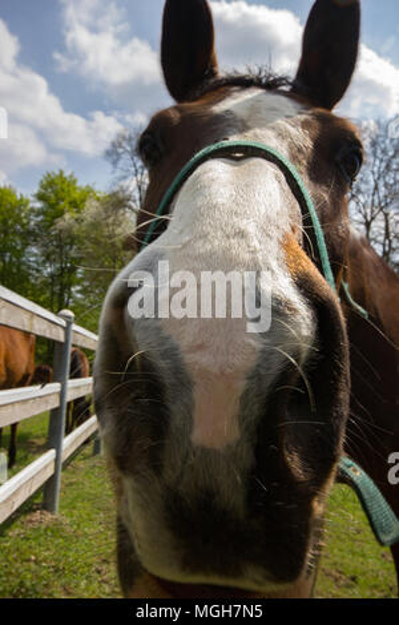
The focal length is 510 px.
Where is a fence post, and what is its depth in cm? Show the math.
Location: (59, 414)
Opposite edges: (53, 512), (67, 310)
Size in the image = sqrt((67 - 53)^2 + (512 - 310)^2) = 202 px
Real size: about 130.0 cm
Distance = focal length * real size / size in the image = 510 * 130.0 / 202 = 328.2 cm
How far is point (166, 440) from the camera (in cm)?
109.5
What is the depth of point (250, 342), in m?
1.07
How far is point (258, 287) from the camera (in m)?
1.11
